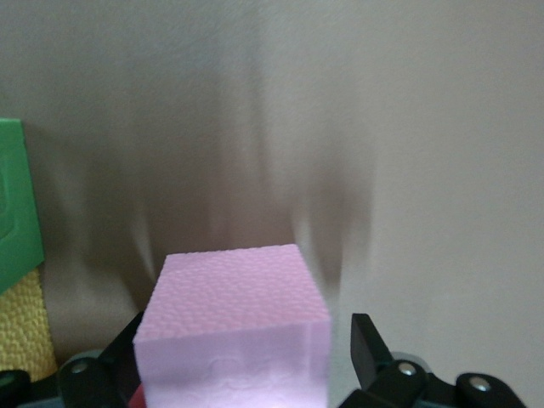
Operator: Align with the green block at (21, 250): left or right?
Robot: left
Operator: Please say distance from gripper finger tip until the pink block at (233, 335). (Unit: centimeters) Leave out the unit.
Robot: 7.1
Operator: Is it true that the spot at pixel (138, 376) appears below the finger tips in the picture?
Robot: yes
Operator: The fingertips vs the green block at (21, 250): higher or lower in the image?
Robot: lower
